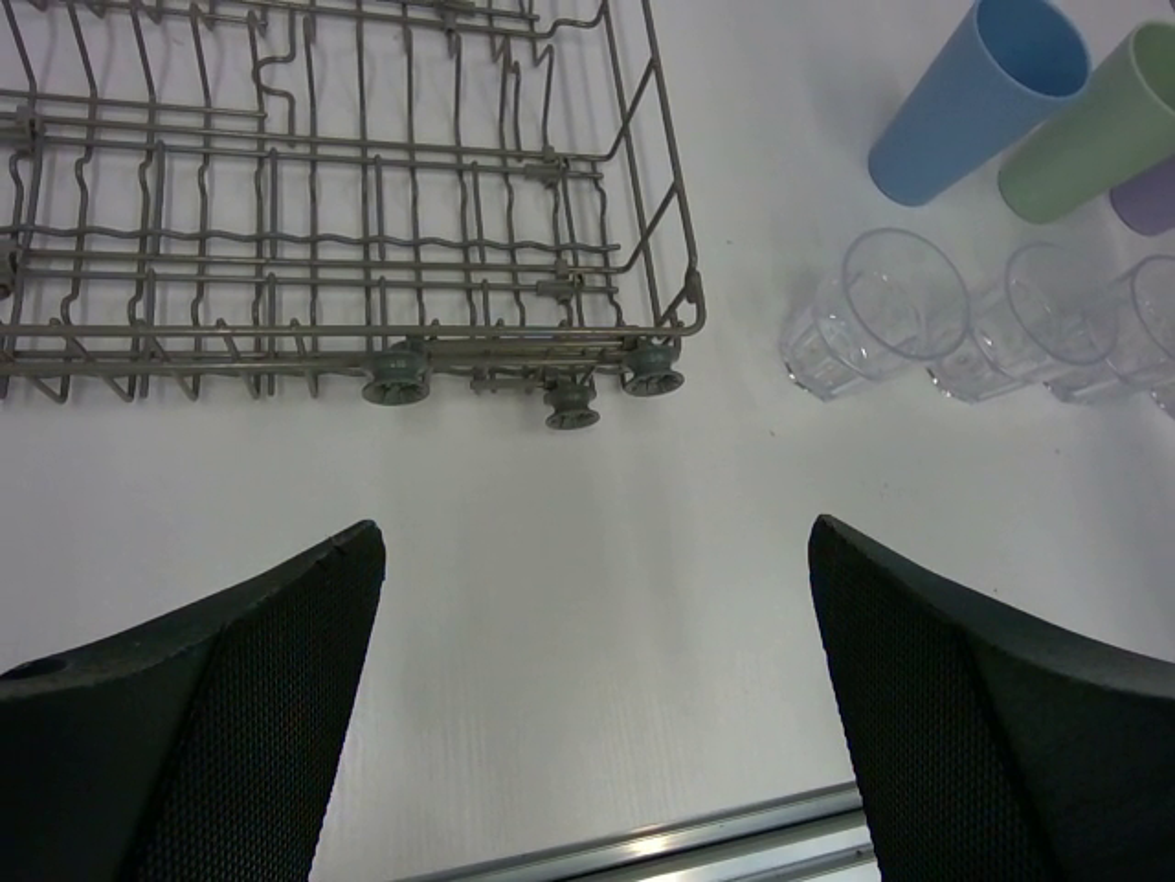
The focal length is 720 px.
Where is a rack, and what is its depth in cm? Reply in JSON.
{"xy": [270, 193], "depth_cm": 41.0}
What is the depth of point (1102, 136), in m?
0.486
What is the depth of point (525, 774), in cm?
35.7
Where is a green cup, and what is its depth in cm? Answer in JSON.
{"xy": [1115, 133], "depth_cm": 47.9}
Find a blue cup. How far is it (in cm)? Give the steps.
Pixel: (948, 142)
Edge pixels: (938, 54), (1005, 148)
Size in pixels = sqrt((1005 - 938)^2 + (148 - 54)^2) = 115 px
True size ≈ 7.5 cm
Distance = focal length * true size / size in pixels = 720 * 7.5 / 115 = 47.0 cm
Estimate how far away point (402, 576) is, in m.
0.369
